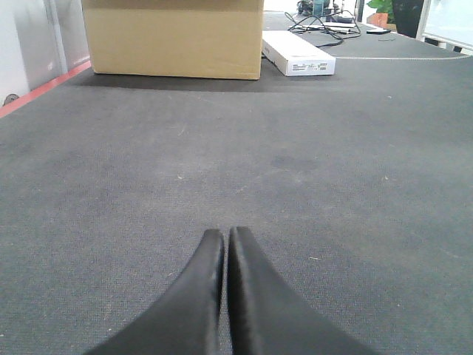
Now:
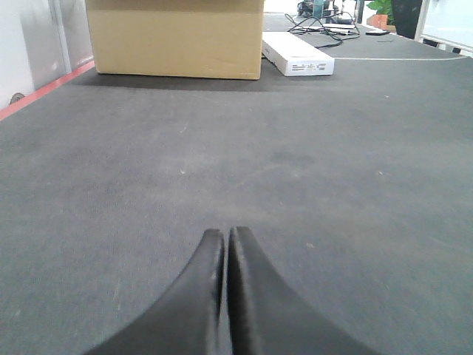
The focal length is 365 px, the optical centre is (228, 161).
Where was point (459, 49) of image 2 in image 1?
[460, 48]
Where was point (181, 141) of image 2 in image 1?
[179, 145]
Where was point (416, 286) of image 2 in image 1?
[428, 303]
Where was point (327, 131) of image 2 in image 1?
[330, 133]
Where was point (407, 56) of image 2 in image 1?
[409, 55]
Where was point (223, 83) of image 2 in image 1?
[222, 84]
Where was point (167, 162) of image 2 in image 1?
[164, 167]
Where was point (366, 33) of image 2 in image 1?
[367, 32]
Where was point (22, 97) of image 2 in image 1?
[16, 98]
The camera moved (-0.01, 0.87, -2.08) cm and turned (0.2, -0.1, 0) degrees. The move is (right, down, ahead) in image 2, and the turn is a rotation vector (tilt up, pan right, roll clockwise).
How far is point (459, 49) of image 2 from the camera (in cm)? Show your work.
In image 1: (460, 48)
Lens distortion: small
Corrected for the turn = (460, 48) rotated by (-0.2, 0.1, 0) degrees = (461, 49)
Shift in x = 461 − 459 = 2 px, too small to triangulate
Depth by eye ≈ 147.7 cm
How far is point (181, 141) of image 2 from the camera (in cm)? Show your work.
In image 1: (179, 145)
Lens distortion: small
Corrected for the turn = (179, 145) rotated by (-0.2, 0.1, 0) degrees = (180, 146)
Shift in y = 146 − 141 = 5 px, too small to triangulate
Depth by eye ≈ 62.1 cm
